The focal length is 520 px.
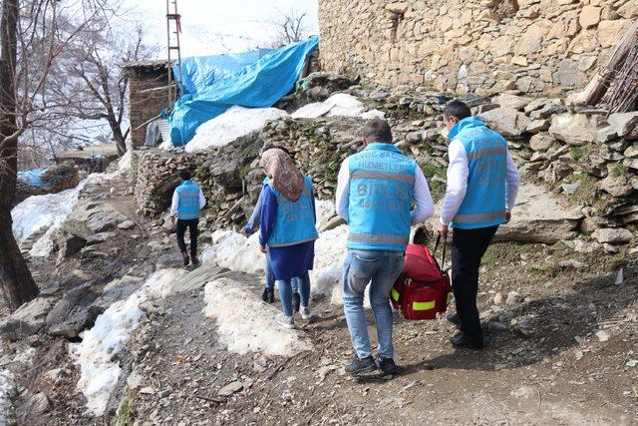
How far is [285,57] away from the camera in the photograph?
45.6 ft

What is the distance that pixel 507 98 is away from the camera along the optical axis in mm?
6543

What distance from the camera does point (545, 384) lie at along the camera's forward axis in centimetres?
308

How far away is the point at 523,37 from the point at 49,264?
35.4 feet

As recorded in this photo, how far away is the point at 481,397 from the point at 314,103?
932 cm

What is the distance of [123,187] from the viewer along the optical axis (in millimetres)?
15891

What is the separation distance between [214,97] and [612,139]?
9.99 metres

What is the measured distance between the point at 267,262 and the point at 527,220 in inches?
97.9

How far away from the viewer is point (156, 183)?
11.7m

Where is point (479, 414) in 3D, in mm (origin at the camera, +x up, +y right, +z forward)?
(-1117, 893, 2875)

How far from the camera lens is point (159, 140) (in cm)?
1574

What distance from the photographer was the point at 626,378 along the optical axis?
9.87ft

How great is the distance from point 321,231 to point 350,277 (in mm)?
3381

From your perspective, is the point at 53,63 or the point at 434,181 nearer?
the point at 434,181

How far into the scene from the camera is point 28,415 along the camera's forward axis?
564cm

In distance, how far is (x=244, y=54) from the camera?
53.4 feet

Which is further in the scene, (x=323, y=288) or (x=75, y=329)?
(x=75, y=329)

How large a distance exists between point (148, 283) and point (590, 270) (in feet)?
18.9

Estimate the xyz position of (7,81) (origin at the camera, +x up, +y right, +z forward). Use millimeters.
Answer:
(2109, -4992, 8305)

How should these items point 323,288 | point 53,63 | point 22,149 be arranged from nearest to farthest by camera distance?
1. point 323,288
2. point 53,63
3. point 22,149

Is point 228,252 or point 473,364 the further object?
point 228,252

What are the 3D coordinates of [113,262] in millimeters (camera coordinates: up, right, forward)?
(-966, -3991, 10047)

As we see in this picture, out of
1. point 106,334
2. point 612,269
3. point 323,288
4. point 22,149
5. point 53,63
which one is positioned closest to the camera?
point 612,269
